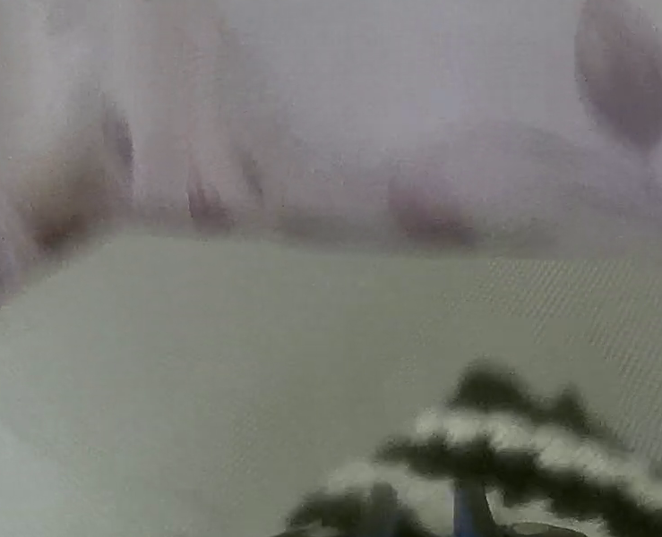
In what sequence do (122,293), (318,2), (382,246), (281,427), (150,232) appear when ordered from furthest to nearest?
(150,232) → (122,293) → (382,246) → (318,2) → (281,427)

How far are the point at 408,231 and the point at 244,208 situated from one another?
0.16 metres

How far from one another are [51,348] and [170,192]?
0.19 metres

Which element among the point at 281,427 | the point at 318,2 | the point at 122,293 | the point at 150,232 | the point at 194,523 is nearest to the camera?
the point at 194,523

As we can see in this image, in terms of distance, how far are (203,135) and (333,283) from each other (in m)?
0.18

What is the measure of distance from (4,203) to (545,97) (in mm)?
692

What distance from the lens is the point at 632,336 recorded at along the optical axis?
0.27 meters

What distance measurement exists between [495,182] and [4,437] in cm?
34.7

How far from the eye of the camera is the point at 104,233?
0.73 metres

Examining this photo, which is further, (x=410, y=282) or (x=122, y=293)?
(x=122, y=293)

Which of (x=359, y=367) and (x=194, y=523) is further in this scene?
(x=359, y=367)

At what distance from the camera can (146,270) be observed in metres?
0.56

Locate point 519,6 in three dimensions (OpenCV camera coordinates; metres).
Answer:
(0.086, -0.127, 0.295)

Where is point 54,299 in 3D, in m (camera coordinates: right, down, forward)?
(-0.264, 0.024, 0.600)

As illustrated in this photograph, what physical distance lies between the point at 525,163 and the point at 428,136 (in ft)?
0.19

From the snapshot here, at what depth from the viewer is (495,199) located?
0.37m

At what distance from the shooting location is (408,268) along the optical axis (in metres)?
0.40

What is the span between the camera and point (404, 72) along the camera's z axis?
35.4cm

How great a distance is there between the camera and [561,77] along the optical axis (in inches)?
11.90

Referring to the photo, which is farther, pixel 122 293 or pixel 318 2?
pixel 122 293

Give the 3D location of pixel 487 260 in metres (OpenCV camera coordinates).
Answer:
(0.089, -0.005, 0.377)

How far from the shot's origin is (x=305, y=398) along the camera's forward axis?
314 millimetres

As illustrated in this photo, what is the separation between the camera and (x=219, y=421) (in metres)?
0.32
